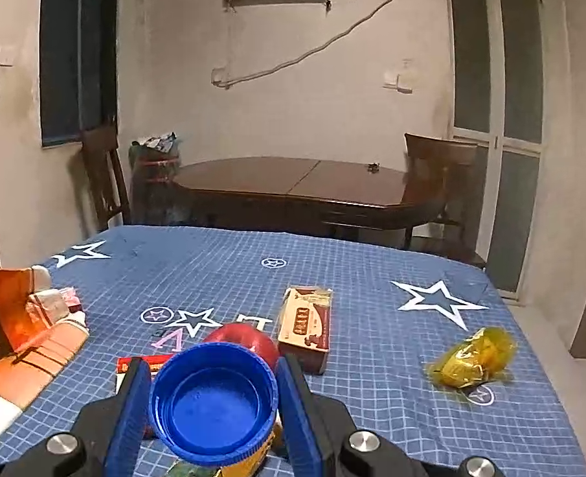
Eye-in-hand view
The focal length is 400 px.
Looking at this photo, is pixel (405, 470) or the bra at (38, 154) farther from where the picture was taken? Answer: can't see any bra
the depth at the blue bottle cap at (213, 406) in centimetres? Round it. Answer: 11 centimetres
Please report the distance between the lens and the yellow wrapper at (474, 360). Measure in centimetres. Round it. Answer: 35 centimetres
